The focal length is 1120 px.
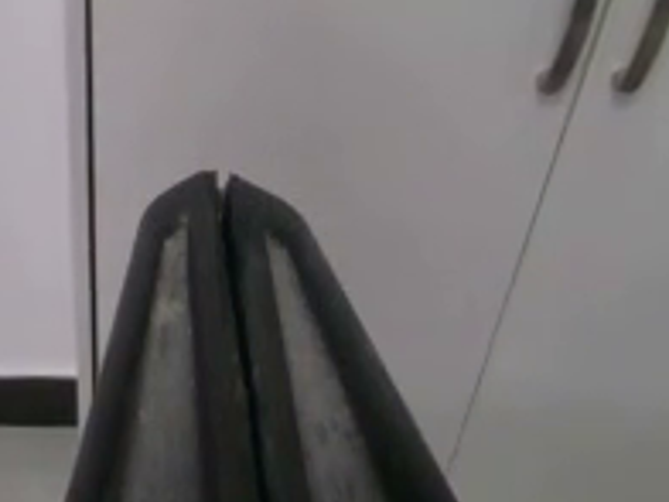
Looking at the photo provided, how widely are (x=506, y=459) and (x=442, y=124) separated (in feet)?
0.998

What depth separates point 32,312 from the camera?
1.010 meters

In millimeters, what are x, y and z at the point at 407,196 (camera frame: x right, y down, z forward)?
(35, -29, 606)

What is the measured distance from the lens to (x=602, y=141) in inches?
23.59

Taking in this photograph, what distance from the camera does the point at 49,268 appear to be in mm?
975

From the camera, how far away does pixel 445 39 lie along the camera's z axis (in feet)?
1.768

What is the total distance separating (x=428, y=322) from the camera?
681mm

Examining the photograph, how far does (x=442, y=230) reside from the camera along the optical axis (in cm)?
62.7

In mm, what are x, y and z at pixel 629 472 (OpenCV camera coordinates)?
(197, 154, 813)

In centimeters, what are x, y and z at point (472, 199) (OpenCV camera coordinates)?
(6.9, -2.7, 61.4)

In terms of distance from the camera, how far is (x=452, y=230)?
0.629 metres

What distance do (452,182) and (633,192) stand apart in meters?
0.099

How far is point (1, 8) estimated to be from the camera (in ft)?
2.586

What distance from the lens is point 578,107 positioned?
0.583 m
